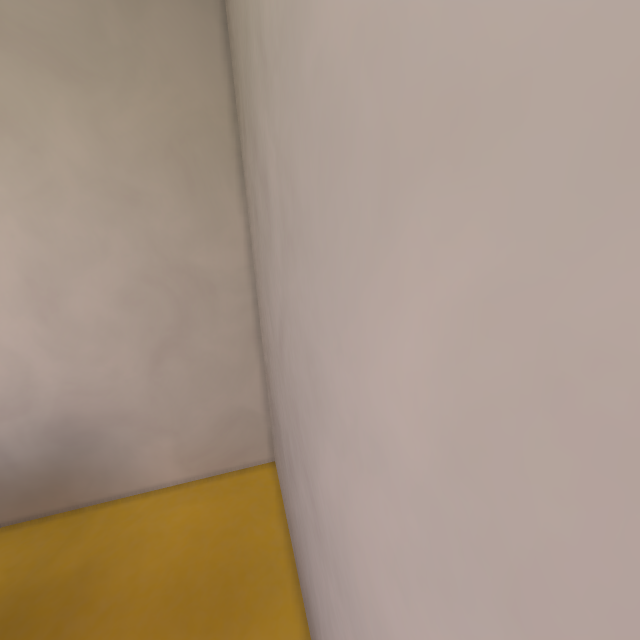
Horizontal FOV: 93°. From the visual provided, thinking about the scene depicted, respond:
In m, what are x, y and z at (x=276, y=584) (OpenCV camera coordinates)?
(-0.162, 0.986, 1.131)

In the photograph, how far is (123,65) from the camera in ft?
3.568

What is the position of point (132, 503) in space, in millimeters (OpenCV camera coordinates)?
(-927, 908, 1500)

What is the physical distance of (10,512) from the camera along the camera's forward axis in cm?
140.1

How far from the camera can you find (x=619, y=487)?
0.082 m

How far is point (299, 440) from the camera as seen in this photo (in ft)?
2.186

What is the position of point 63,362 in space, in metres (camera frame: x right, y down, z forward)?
(-1.093, 0.181, 1.293)

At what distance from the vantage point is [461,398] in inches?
5.47

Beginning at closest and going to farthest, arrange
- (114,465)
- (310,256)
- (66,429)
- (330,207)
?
1. (330,207)
2. (310,256)
3. (66,429)
4. (114,465)

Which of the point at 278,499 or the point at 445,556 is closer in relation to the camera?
the point at 445,556

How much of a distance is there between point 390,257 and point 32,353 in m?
1.638

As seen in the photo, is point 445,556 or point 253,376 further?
point 253,376

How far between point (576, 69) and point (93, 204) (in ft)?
4.901

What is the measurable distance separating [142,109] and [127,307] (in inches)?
30.35

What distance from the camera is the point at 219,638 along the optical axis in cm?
98.8

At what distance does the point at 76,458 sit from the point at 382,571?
1.711 metres

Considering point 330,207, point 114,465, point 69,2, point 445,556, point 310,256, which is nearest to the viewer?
point 445,556

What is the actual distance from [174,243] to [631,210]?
1430mm

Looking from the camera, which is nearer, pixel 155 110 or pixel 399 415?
pixel 399 415

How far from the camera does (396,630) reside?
0.252 meters

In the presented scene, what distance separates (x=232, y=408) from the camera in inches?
61.75

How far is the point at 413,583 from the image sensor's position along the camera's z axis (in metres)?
0.210

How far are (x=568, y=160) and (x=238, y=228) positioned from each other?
54.20 inches
